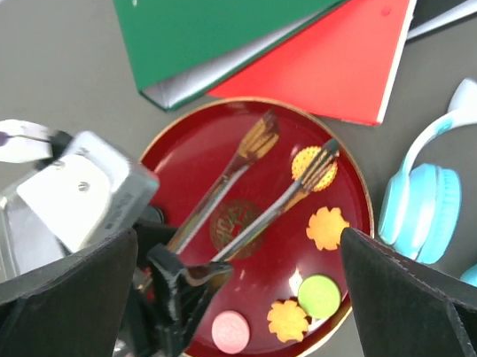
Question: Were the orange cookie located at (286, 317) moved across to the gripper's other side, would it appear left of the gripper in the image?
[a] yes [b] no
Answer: a

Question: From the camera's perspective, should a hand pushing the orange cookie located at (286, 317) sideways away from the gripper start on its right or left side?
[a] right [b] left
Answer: b

